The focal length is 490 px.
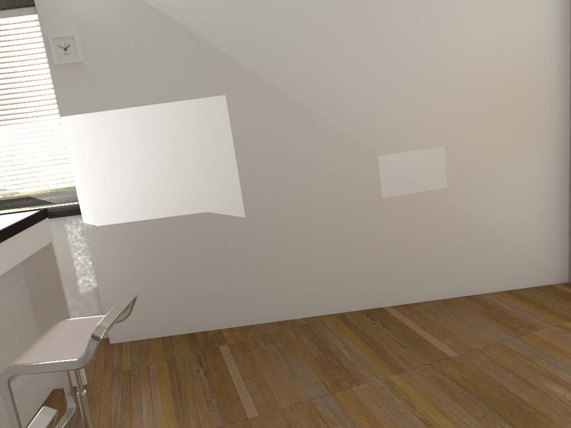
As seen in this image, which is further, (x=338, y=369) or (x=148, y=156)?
(x=148, y=156)

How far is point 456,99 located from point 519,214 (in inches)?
37.7

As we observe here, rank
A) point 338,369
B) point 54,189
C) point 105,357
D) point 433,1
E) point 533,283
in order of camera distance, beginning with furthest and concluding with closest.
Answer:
point 54,189 > point 533,283 > point 105,357 > point 433,1 > point 338,369

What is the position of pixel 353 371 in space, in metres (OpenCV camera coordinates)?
(0.39, 0.91, 2.87)

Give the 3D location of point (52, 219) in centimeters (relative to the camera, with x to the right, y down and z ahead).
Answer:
(-165, 4, 351)

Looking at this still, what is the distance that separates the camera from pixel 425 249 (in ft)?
11.7

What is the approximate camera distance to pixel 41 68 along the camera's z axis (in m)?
3.46

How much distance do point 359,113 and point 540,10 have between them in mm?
1348

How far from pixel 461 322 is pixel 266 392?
1.40 m

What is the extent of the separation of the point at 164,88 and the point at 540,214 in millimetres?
2771

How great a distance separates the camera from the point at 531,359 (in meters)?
2.77

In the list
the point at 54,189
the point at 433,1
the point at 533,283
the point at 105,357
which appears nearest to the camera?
the point at 433,1

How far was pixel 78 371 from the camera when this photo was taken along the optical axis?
2.05 meters

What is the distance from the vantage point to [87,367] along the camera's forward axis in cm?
331

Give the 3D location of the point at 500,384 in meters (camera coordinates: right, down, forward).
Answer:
(1.12, 0.89, 2.58)

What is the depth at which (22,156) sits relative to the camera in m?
3.59

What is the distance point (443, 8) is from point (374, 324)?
7.04ft

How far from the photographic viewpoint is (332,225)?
3.50 m

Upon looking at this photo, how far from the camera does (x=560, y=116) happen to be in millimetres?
3405

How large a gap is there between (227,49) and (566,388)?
8.98 feet

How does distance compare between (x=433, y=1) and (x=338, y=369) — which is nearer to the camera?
(x=338, y=369)

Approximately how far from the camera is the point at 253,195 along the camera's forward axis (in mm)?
3425

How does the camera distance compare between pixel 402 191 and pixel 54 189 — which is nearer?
pixel 402 191
